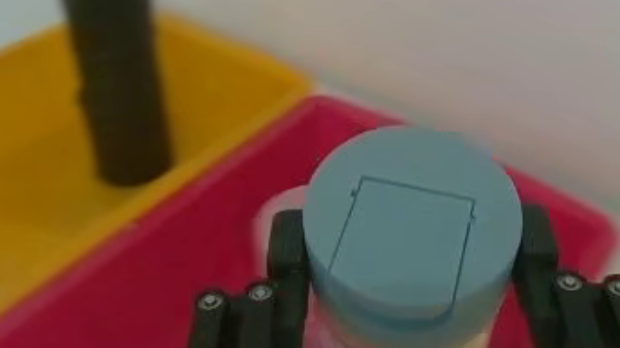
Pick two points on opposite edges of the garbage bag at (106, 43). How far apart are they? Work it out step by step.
Real size ≈ 4.2 cm
Endpoints: (75, 50), (154, 34)
Size in the image = sqrt((154 - 75)^2 + (50 - 34)^2) = 81 px
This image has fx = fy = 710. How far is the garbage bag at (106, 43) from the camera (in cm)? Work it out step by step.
Distance = focal length * real size / size in the image = 710 * 4.2 / 81 = 36.8 cm
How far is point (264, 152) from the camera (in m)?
0.366
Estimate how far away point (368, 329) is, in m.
0.152
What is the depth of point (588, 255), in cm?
31.1
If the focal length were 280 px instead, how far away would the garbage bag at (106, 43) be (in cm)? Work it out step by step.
Distance = focal length * real size / size in the image = 280 * 4.2 / 81 = 14.5 cm
